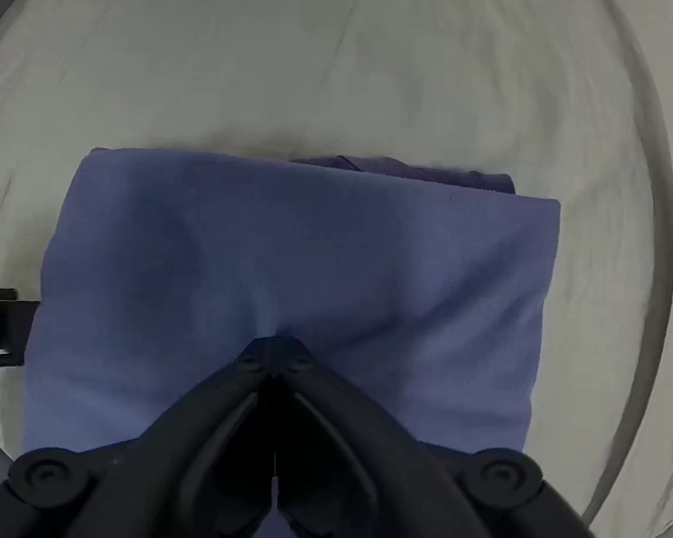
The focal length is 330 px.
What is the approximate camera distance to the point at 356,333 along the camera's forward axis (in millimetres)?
129

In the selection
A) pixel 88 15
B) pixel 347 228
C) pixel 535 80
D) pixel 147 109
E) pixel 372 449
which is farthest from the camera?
pixel 88 15

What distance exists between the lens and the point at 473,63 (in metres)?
0.154

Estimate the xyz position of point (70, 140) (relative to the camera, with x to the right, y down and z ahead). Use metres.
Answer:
(-0.198, -0.090, 0.177)

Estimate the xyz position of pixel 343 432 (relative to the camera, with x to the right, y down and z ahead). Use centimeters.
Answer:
(0.3, 3.6, 6.9)

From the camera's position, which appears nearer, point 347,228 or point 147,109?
point 347,228

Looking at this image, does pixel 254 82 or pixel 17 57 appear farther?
pixel 17 57

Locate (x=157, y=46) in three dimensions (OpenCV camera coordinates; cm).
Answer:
(-13.2, -16.6, 18.2)

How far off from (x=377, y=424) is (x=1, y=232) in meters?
0.308

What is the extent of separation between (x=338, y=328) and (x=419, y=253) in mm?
43

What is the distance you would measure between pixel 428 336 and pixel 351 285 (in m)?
0.038

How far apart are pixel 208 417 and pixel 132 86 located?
22.8cm

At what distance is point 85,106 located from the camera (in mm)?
180

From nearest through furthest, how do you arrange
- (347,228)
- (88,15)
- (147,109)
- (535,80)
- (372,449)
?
1. (372,449)
2. (347,228)
3. (535,80)
4. (147,109)
5. (88,15)

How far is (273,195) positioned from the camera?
0.414 ft

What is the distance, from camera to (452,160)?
0.147 m

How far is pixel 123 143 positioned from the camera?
0.169 m

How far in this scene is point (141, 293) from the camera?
0.127 metres

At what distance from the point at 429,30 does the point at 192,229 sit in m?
0.178

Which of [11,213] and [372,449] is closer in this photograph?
[372,449]

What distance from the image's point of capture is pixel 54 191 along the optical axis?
172 mm

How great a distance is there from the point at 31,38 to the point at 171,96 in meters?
0.359

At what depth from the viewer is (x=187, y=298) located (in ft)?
0.422
